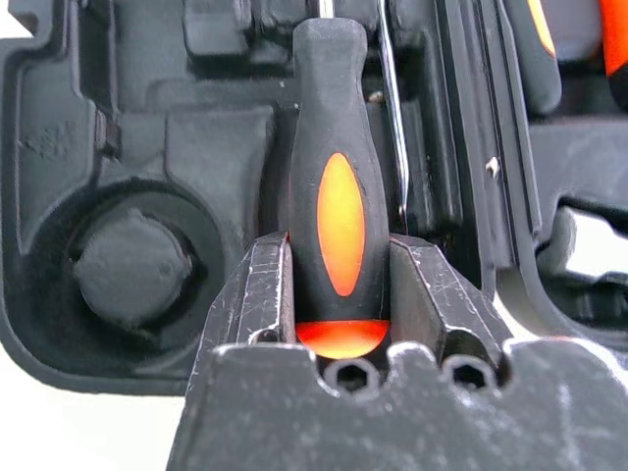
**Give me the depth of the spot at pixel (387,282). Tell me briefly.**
85 mm or so.

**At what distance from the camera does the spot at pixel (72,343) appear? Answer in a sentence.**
That's 104 mm.

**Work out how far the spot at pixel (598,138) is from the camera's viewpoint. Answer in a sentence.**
I'd estimate 122 mm.

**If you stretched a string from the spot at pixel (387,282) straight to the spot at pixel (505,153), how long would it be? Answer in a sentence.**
It comes to 61 mm.

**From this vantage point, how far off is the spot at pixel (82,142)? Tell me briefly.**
Depth: 117 mm.

